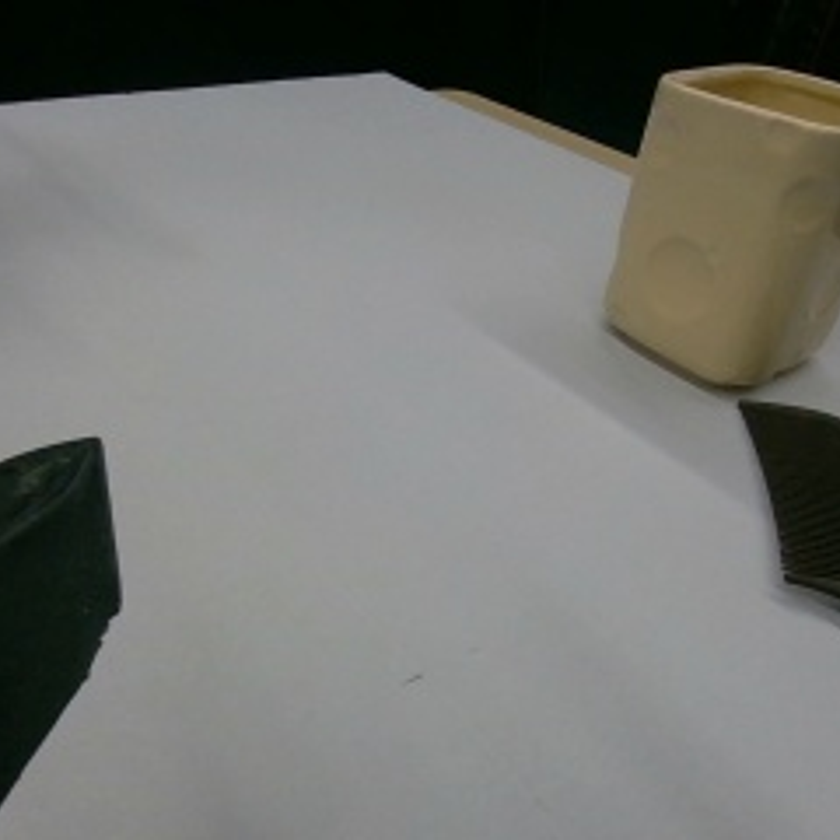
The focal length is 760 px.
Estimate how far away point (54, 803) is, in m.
0.163
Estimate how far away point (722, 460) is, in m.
0.281
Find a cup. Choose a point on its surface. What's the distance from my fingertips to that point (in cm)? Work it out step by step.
Where the fingertips would meet: at (479, 463), depth ≈ 11.2 cm
Cup: at (778, 148), depth ≈ 25.7 cm
Forward = object depth − fingertip depth = 25.7 − 11.2 = 14.5 cm
Right of the fingertips ≈ 11.3 cm
Down from the fingertips ≈ -9.8 cm
Total distance = √(forward² + right² + down²) = √(14.5² + 11.3² + (-9.8)²) = 20.8 cm
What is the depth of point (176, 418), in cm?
27.3
